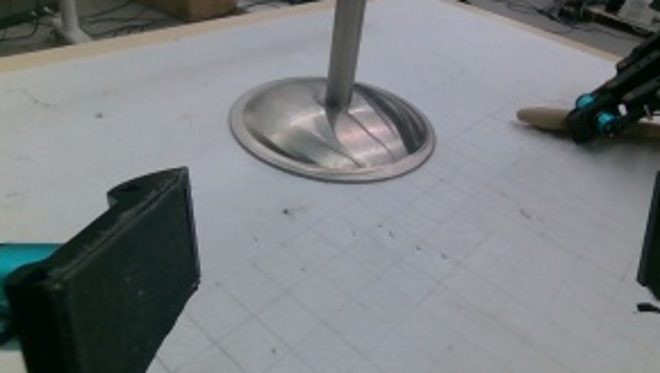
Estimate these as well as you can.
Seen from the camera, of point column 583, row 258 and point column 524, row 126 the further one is point column 524, row 126.
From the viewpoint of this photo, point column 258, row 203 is 28.5 centimetres away.
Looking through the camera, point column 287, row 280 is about 24.0 centimetres away.
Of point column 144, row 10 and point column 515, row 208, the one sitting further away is point column 144, row 10.
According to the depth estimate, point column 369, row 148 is 33.6 centimetres from the camera.
